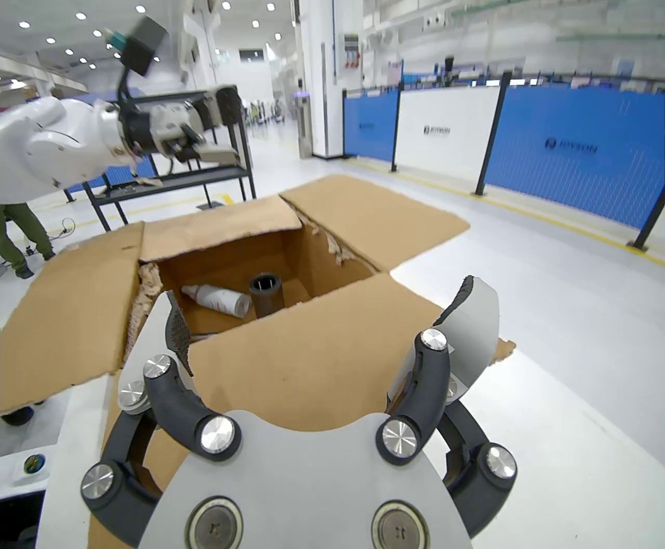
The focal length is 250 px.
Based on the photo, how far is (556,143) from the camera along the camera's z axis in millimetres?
1871

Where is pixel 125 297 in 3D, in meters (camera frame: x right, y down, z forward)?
(-0.186, 0.025, 0.247)

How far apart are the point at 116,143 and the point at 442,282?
5.086 ft

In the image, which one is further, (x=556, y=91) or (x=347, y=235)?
(x=556, y=91)

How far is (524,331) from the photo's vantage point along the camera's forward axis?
1120 mm

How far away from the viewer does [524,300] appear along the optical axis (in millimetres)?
1280

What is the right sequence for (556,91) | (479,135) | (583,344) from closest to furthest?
(583,344)
(556,91)
(479,135)

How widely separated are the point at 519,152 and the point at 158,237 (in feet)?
9.662

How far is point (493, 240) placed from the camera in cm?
179.7

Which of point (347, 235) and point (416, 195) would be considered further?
point (416, 195)

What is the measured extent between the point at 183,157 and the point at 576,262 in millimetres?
2223

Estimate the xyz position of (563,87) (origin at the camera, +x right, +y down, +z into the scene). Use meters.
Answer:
(1.950, -1.440, 1.705)

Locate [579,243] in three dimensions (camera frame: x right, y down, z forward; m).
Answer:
(1.948, -0.206, 1.682)

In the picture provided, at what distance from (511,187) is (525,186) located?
121 millimetres

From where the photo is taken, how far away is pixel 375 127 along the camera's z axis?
3652mm

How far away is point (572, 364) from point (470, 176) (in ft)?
7.441

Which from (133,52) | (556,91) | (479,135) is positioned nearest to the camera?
(133,52)

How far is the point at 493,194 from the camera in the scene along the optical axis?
2475mm

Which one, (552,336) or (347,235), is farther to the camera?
(552,336)

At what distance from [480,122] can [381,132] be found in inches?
59.59

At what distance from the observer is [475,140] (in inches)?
97.09

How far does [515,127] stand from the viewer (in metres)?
2.109

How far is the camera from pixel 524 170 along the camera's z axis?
214.7 cm
